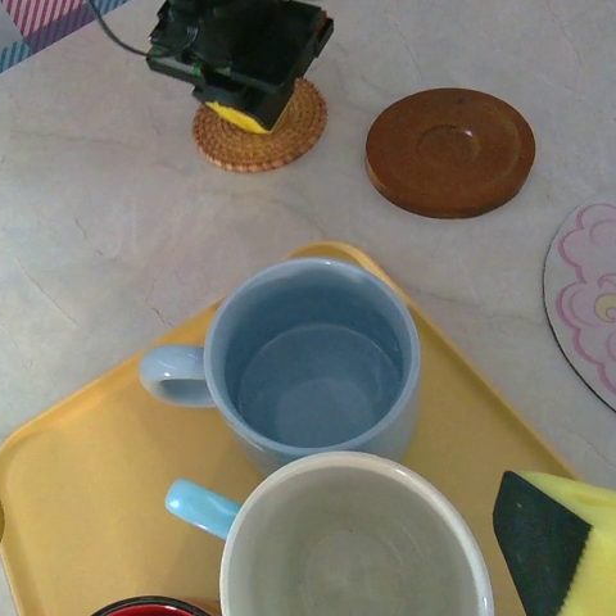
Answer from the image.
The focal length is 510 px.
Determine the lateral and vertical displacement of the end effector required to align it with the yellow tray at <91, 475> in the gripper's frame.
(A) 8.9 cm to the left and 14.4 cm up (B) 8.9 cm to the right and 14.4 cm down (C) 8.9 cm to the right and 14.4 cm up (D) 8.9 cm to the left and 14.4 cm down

(D)

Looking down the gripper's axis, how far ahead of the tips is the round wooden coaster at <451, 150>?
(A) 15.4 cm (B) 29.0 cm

(B)

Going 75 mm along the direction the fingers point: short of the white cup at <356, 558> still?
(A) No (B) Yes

(B)

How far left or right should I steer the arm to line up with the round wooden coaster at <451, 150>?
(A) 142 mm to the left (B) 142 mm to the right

(B)

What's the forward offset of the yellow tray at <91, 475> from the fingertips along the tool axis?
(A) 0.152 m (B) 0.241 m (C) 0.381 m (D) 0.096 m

(A)

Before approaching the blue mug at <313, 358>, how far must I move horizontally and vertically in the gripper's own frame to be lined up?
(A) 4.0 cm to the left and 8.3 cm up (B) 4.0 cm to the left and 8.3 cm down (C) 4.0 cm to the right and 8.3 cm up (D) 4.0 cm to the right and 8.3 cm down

(D)

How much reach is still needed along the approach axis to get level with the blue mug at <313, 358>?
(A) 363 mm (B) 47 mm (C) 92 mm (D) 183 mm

(D)

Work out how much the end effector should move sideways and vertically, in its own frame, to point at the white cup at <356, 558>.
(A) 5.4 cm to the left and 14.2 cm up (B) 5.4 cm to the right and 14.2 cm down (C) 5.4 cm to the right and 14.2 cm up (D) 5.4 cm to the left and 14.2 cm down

(B)

